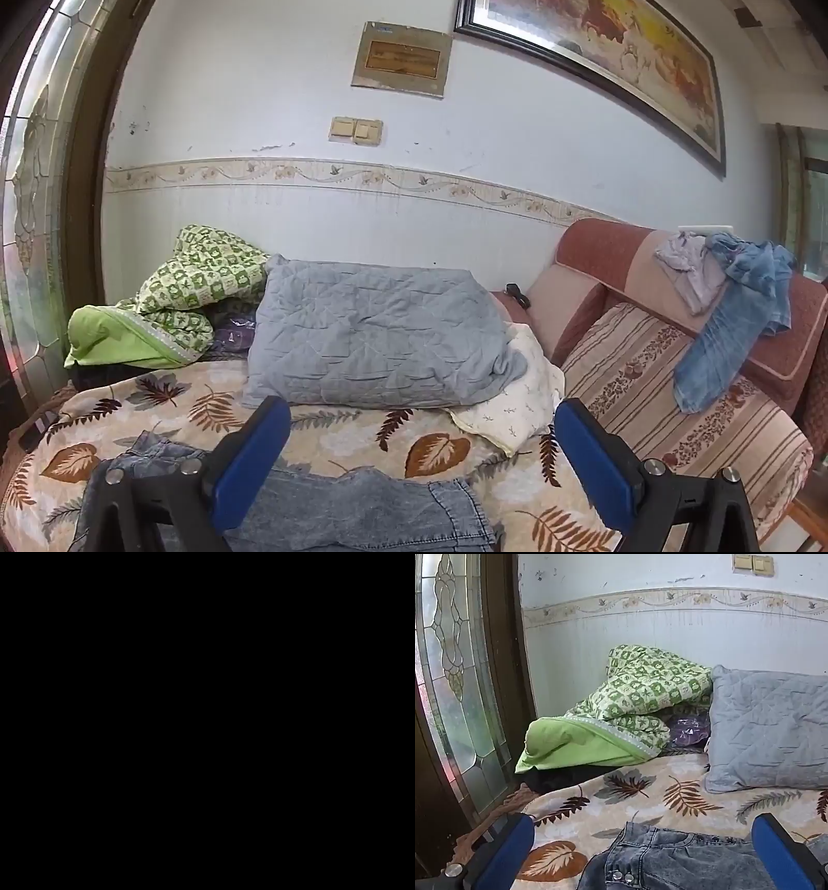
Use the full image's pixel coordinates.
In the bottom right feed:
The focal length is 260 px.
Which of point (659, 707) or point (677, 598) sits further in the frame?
point (677, 598)

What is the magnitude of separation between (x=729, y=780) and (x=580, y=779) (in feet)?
1.316

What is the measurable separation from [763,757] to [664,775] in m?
0.285

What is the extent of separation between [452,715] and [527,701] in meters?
0.438

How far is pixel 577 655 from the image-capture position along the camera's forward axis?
3.881 ft

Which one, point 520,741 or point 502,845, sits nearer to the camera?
point 502,845

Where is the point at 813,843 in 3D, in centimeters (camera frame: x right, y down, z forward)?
(40.1, 24.9, 38.5)

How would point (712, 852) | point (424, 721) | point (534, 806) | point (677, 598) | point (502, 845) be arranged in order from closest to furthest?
point (502, 845)
point (712, 852)
point (534, 806)
point (424, 721)
point (677, 598)

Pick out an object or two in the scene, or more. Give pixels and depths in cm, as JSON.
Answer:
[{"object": "leaf-print bedspread", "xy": [684, 788], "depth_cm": 65.5}]

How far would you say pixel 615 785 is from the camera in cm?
69.4

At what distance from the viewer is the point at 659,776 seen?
28.54 inches

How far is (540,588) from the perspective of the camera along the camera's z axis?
1.116 m

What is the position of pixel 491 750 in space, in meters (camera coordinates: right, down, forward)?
(-0.563, 0.115, 1.013)

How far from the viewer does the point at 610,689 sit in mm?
791

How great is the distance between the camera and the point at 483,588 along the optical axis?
866 millimetres

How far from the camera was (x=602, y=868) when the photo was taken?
39.9cm

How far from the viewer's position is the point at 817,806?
51.1 cm

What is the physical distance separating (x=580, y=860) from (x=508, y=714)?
83.6 cm
